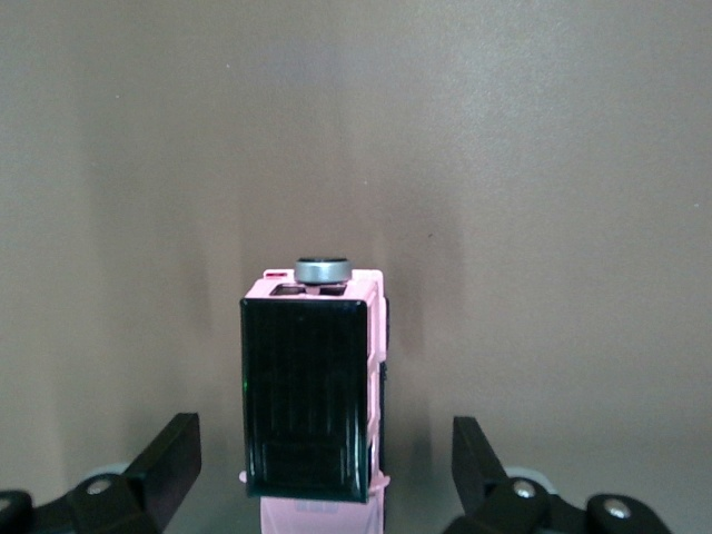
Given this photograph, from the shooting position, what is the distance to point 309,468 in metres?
0.139

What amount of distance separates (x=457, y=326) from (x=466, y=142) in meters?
0.077

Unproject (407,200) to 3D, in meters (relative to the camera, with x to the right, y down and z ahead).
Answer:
(0.021, -0.028, 0.181)

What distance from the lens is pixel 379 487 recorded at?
0.539ft

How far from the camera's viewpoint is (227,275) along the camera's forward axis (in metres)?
0.189

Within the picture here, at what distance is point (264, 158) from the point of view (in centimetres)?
18.3

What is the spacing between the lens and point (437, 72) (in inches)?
6.89

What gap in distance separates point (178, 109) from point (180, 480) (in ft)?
0.476

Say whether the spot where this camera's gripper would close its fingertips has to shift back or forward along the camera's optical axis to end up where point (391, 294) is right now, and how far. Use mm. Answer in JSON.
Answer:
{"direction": "forward", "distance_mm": 21}

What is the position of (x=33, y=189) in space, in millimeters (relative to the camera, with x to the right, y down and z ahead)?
(-146, -36, 192)

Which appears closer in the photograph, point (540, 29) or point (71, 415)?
point (540, 29)

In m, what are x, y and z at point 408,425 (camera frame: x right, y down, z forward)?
(0.022, 0.069, 0.190)

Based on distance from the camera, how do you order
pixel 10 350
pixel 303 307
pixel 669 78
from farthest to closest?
pixel 10 350, pixel 669 78, pixel 303 307

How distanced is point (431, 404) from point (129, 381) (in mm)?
138

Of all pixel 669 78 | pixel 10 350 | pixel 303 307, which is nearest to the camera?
pixel 303 307

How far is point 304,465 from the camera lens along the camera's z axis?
0.455 feet

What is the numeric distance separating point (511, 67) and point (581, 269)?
0.088 metres

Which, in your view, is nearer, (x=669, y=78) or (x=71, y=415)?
(x=669, y=78)

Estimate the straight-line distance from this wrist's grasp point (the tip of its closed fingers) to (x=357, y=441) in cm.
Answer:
2.9

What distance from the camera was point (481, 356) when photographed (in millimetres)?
185

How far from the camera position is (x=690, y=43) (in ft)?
0.550

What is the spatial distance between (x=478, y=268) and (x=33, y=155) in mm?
202

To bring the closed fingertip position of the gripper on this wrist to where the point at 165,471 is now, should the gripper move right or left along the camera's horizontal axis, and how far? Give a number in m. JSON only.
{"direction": "left", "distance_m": 0.044}

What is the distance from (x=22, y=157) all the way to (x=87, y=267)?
0.056m

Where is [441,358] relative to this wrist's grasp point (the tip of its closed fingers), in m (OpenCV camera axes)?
(0.046, -0.021, 0.022)

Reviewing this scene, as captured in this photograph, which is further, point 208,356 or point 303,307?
point 208,356

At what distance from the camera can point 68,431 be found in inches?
7.92
